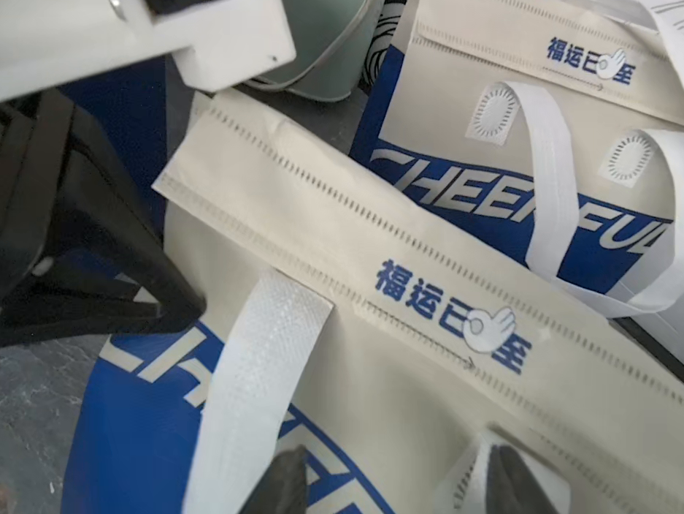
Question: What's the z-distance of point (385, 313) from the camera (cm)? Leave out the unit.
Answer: 14.3

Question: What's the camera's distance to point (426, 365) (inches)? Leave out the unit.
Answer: 5.5

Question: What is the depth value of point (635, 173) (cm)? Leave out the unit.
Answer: 25.5

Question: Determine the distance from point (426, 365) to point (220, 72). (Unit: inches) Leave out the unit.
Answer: 3.6

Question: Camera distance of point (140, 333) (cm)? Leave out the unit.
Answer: 19.1

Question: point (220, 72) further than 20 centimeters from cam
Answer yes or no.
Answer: No

